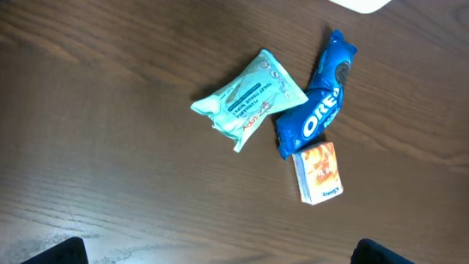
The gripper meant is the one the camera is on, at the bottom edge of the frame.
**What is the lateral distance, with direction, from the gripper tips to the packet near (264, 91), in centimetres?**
right by 5.3

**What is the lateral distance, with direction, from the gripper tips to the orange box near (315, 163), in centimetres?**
right by 12.7

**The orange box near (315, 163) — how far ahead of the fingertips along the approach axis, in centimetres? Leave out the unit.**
24.9

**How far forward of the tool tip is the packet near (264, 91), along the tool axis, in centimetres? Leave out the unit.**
24.9

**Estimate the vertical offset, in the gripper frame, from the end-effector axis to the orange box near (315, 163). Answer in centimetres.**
down by 9.6

